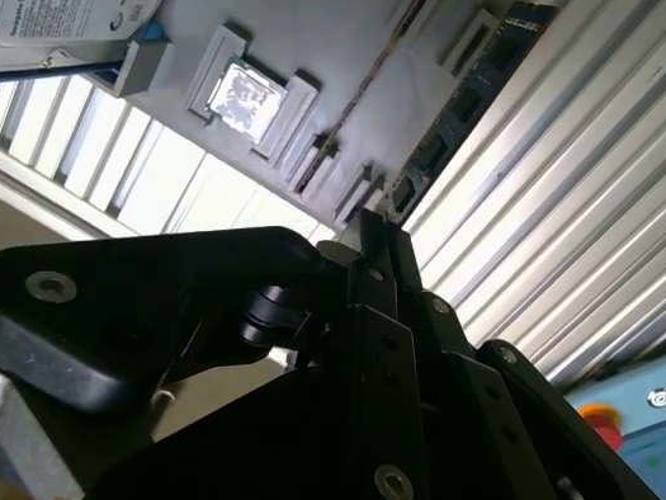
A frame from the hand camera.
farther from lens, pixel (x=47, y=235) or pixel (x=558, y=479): Pixel (x=47, y=235)
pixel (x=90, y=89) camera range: 324 millimeters
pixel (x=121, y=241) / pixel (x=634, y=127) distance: 310 millimeters
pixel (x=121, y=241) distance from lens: 90 millimeters
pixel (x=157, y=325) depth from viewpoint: 77 millimeters
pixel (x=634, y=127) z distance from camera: 295 millimeters
